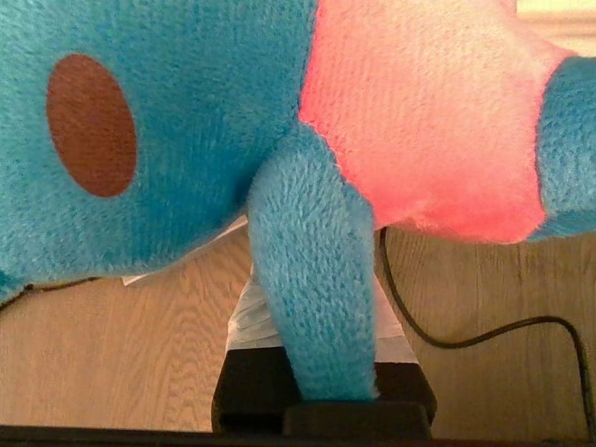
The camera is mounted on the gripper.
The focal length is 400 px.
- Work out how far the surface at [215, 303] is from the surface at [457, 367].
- 37.2 cm.
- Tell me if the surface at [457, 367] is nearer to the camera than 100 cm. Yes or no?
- Yes.
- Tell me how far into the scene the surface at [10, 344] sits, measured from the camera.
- 61.0 cm.
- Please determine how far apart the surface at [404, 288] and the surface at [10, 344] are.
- 63.5 cm.
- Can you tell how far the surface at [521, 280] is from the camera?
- 62.5 cm.
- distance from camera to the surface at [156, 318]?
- 61.6 cm.
